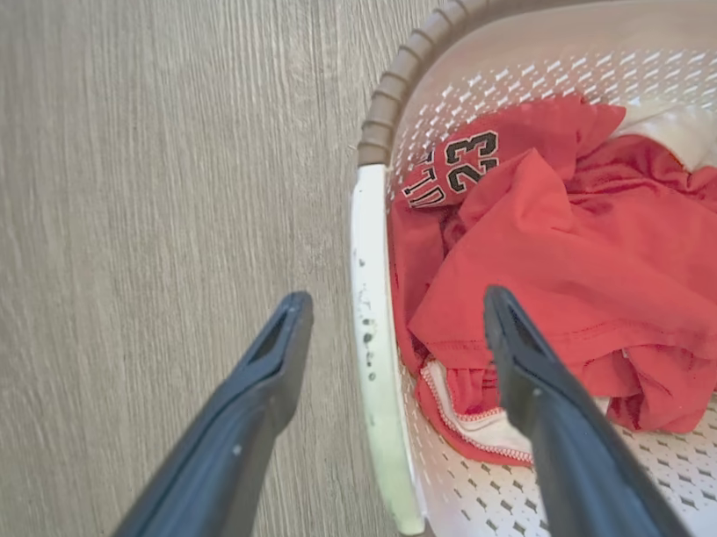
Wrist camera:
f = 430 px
What's the spatial distance between the clothes at [597, 252] and the surface at [445, 182] in mm? No need to be exact. The estimated distance from the surface at [445, 182] to the clothes at [597, 252] is 90 mm.
What is the true 3D distance from the surface at [54, 92] to the surface at [541, 8] in mm? No need to be exact. The distance separating the surface at [54, 92] and the surface at [541, 8] is roughly 295 mm.
Does the clothes at [597, 252] fall at a range of less than 160 mm from the camera? Nope.
